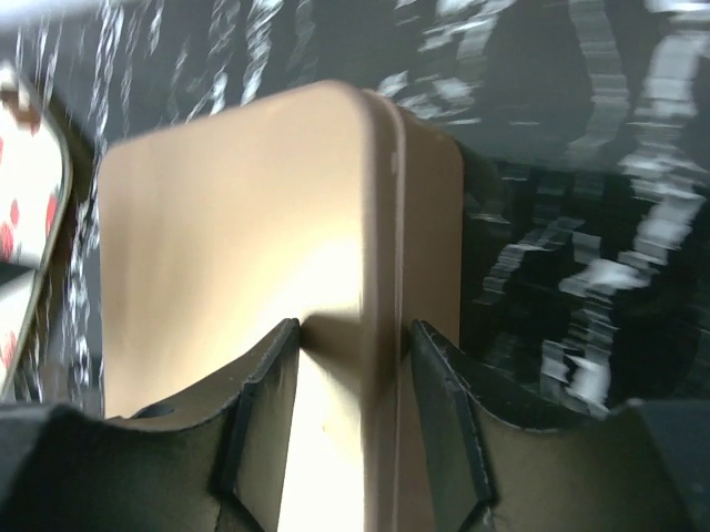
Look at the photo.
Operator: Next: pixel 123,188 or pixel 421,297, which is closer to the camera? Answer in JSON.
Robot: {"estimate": "pixel 421,297"}
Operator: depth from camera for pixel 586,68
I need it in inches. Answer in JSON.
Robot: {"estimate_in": 6.3}
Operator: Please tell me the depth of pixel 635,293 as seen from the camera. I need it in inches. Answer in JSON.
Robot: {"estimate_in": 5.9}
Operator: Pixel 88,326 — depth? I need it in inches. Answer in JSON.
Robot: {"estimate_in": 16.0}
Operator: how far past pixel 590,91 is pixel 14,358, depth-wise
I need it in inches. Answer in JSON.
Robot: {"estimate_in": 13.5}
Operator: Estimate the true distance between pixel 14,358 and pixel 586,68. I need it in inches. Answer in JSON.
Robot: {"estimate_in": 24.4}
